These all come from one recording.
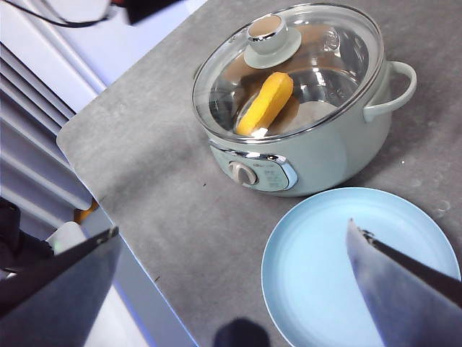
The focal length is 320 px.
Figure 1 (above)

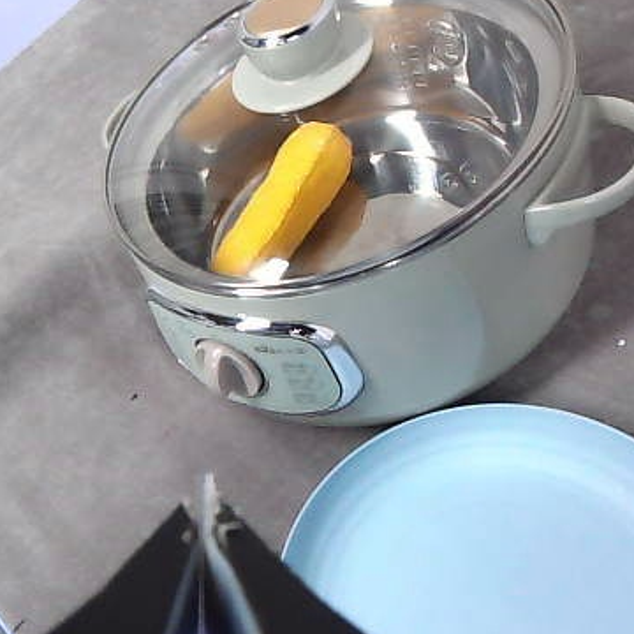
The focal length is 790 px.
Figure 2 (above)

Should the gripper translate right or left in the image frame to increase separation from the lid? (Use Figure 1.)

Left

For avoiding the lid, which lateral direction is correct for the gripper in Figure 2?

Left

